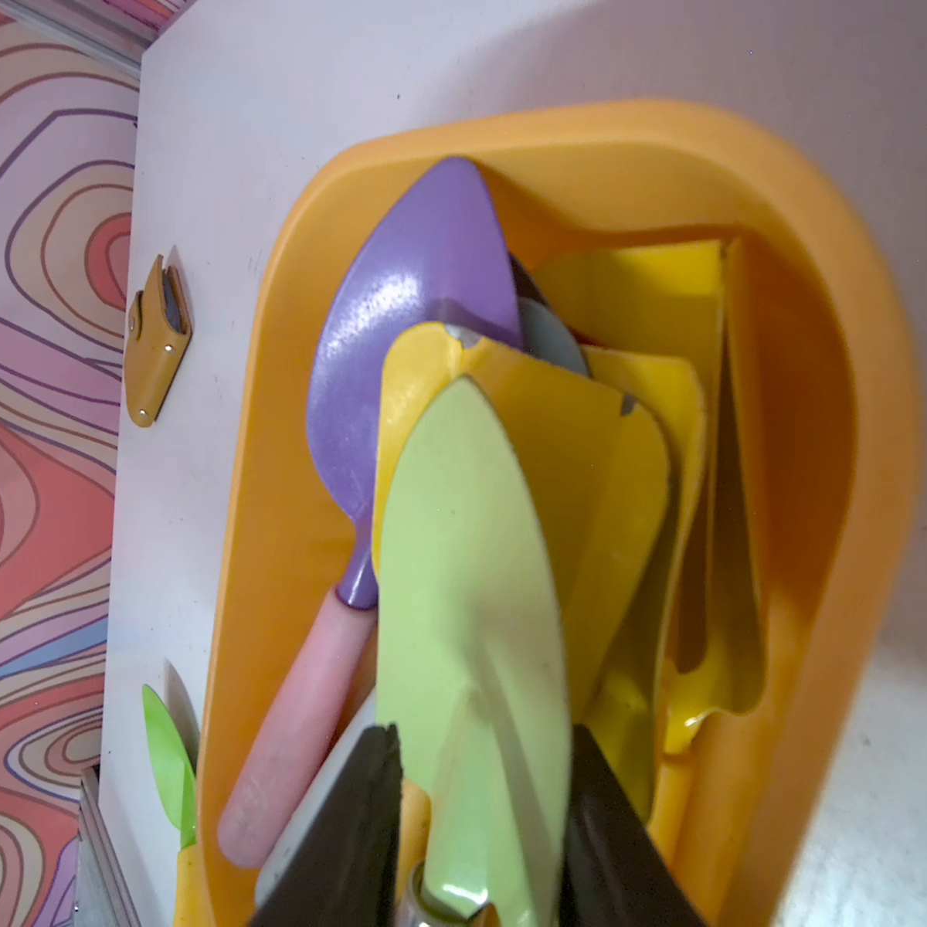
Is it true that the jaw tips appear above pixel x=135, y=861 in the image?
yes
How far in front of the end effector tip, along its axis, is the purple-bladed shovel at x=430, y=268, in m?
0.061 metres
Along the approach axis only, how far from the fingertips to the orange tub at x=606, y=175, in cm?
3.8 centimetres
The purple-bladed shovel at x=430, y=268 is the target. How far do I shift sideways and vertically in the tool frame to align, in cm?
1.4 centimetres left and 7.2 centimetres up
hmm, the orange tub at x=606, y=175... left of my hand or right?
right
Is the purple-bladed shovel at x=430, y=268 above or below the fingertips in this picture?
above
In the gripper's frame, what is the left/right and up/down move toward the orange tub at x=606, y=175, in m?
0.020 metres right and 0.089 metres up
